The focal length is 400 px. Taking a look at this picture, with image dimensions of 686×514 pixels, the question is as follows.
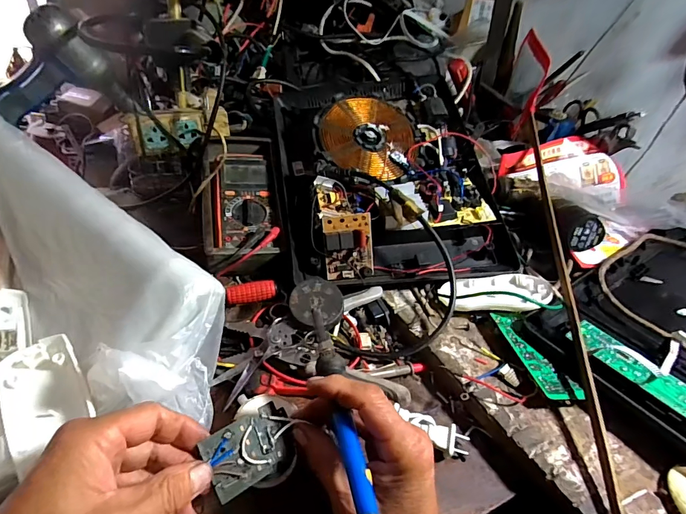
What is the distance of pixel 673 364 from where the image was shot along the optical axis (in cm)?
40.9

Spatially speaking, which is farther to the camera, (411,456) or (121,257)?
(121,257)

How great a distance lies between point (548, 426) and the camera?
0.364m

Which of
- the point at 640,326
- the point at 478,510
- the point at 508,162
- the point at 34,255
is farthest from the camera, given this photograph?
the point at 508,162

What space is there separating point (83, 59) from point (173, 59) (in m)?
0.107

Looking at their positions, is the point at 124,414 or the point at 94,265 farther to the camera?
the point at 94,265

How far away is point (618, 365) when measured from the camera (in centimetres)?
39.5

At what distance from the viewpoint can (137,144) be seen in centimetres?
54.0

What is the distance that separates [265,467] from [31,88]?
1.650 ft

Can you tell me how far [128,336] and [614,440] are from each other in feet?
1.404

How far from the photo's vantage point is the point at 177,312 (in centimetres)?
31.5

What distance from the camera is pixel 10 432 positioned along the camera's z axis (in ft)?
0.891

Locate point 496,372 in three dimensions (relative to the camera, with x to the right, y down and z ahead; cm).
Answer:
(15.2, 11.5, 40.0)

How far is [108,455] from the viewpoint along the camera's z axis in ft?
0.727

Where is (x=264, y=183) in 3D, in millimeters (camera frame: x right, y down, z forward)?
(-112, -104, 557)

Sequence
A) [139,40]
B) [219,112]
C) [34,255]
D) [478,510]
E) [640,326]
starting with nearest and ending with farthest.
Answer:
[478,510] < [34,255] < [640,326] < [139,40] < [219,112]

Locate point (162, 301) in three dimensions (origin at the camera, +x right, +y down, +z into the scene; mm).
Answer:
(-145, 36, 315)

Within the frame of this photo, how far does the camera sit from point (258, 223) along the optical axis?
20.25 inches

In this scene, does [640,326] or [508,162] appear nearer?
[640,326]

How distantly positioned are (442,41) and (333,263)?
639 millimetres

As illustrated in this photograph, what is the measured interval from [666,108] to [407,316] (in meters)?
0.673

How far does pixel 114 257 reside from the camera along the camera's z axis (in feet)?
1.084

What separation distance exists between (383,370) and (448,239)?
216 millimetres
